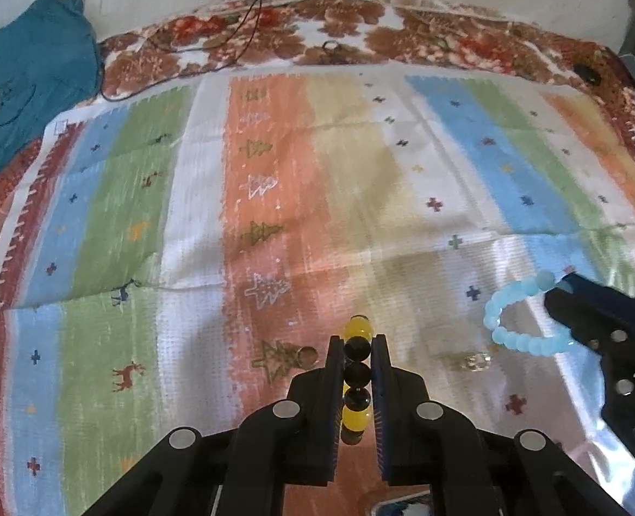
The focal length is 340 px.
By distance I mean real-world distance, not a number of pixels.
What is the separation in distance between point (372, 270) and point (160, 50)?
2.279 ft

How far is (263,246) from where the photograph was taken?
32.5 cm

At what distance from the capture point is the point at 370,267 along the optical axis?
310 millimetres

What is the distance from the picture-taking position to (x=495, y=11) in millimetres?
678

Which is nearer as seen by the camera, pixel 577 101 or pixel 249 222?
pixel 249 222

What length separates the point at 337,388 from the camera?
0.088 m

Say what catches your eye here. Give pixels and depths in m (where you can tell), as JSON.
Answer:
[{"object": "striped bedspread", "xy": [296, 190], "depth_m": 0.366}, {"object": "yellow-and-black bead bracelet", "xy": [358, 370]}]

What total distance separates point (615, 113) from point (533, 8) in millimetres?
422

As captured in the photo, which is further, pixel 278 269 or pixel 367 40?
pixel 367 40

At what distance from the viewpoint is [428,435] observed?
66 mm

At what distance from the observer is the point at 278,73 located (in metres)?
0.526

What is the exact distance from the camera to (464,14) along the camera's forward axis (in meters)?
0.663

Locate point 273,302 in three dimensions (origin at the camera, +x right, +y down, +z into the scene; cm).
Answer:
(-3.9, 3.9, 29.3)

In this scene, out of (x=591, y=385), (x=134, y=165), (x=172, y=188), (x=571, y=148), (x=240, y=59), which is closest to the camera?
(x=591, y=385)

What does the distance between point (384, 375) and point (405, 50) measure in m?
0.724

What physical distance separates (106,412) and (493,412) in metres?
0.334

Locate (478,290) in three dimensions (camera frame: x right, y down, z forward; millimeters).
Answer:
(155, 31, 295)

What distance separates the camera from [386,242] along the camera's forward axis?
0.324 metres
